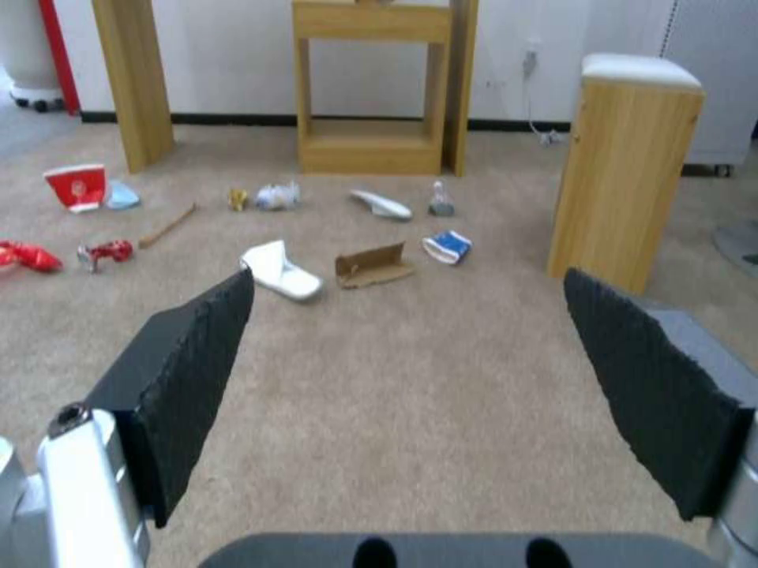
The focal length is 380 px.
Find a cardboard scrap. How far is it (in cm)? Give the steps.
Pixel: (380, 265)
Opposite edges: (337, 274), (401, 260)
Span in pixels = sqrt((401 - 337)^2 + (274 - 260)^2) = 66 px
Actual span ≈ 18.7 cm
Distance from the camera = focal length * actual span / span in pixels = 380 * 18.7 / 66 = 107.7 cm
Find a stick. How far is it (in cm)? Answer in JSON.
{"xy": [146, 241], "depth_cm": 109.9}
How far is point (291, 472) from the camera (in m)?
0.602
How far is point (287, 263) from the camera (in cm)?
99.5
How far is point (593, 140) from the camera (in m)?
0.897
